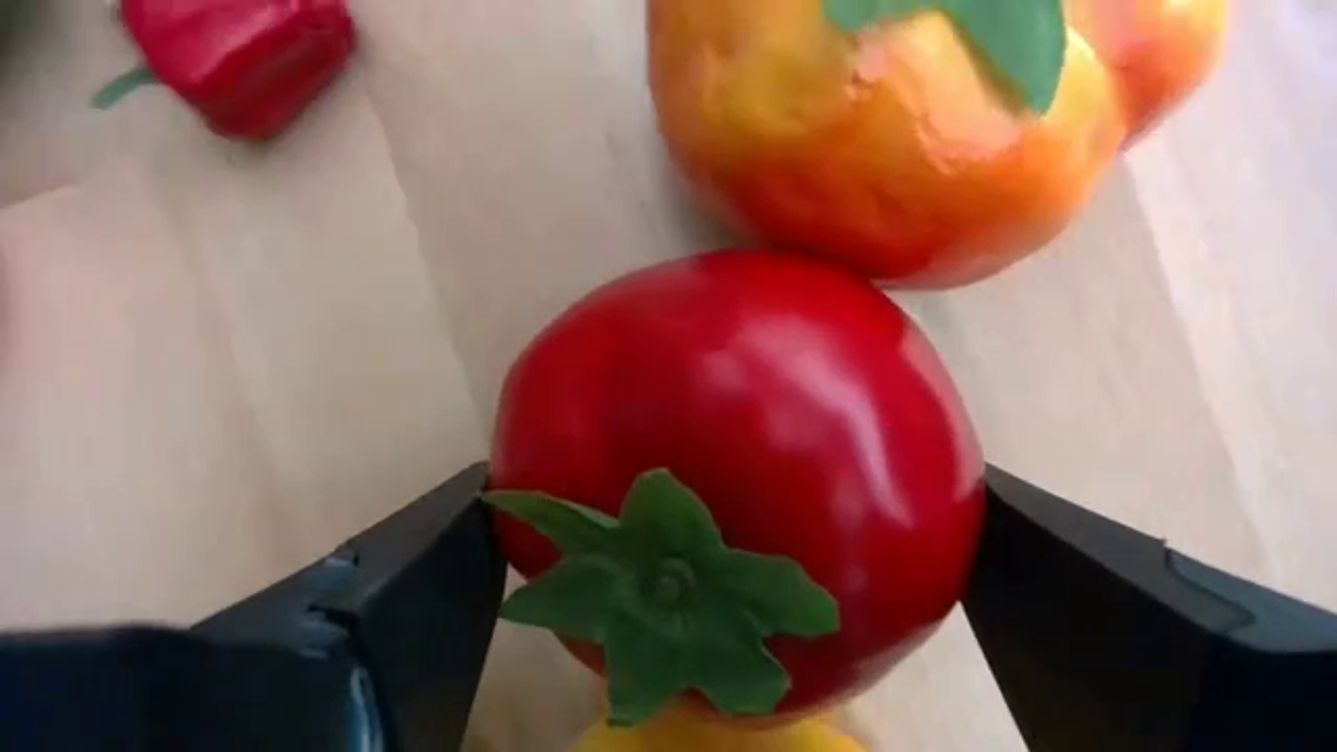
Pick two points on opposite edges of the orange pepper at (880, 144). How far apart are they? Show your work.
Actual size ≈ 6.0 cm
Edge pixels: (667, 144), (1131, 144)
Apparent size = 1131 - 667 = 464 px
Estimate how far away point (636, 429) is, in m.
0.077
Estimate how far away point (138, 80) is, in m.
0.144
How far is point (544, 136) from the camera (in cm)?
14.1
